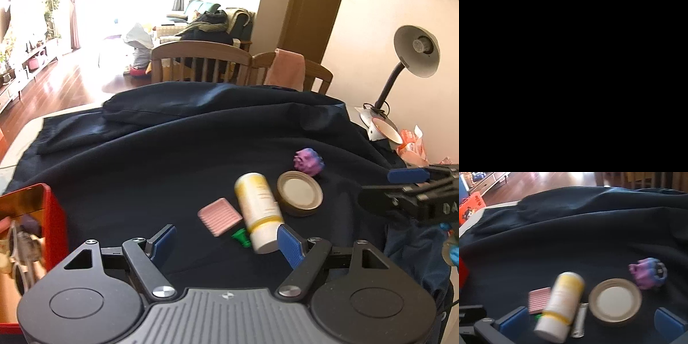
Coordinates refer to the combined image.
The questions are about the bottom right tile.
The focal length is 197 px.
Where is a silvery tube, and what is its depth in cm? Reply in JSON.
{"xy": [579, 322], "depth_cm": 28.5}
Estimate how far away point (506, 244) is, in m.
0.407
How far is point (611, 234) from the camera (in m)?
0.376
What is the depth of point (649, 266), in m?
0.284
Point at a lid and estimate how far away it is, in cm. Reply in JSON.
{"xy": [615, 299], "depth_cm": 28.8}
